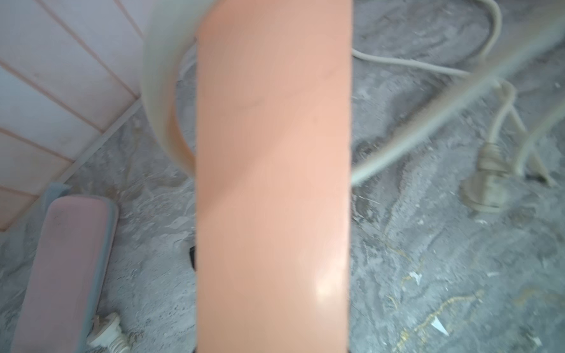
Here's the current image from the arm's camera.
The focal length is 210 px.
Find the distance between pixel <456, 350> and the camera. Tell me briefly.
The estimated depth of pixel <456, 350> from the camera is 23.2cm.
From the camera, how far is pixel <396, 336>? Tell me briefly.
The image puts pixel <396, 336> at a depth of 23.6cm.
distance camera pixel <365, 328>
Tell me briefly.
In this image, the depth of pixel <365, 328> is roughly 23.8cm.
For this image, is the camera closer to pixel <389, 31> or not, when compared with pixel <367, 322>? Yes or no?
No
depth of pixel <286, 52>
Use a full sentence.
Seen from the camera, pixel <286, 52> lies at a depth of 5.2cm.
